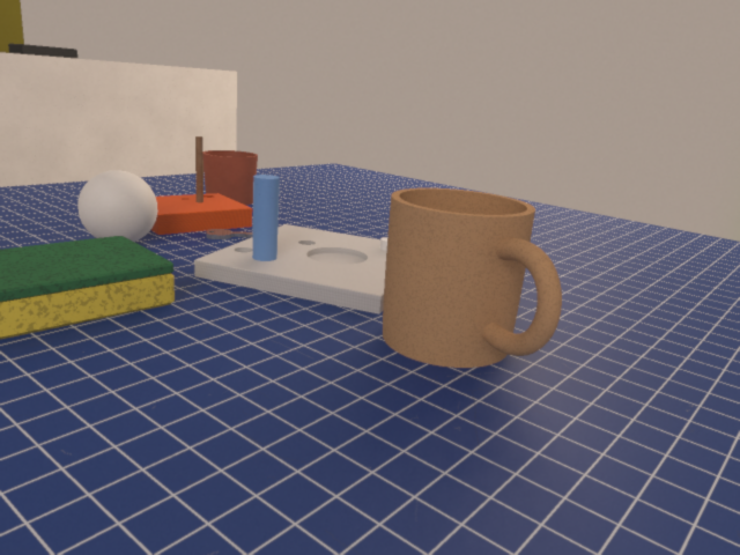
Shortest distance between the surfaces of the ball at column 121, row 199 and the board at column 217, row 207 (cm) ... 1.1
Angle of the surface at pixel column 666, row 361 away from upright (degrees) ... 90
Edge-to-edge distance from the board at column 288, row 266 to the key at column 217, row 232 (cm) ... 1.3
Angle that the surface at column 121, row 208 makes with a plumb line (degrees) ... 10
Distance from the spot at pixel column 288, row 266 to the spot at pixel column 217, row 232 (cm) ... 12.1
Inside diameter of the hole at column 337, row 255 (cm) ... 4.2
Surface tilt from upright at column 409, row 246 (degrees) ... 0
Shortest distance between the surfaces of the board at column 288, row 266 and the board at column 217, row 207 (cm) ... 4.3
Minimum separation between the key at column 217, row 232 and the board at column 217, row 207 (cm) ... 1.0
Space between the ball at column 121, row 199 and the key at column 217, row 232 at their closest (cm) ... 4.1
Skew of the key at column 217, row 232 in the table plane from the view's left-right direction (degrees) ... 12
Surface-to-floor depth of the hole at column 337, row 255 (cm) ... 0.4
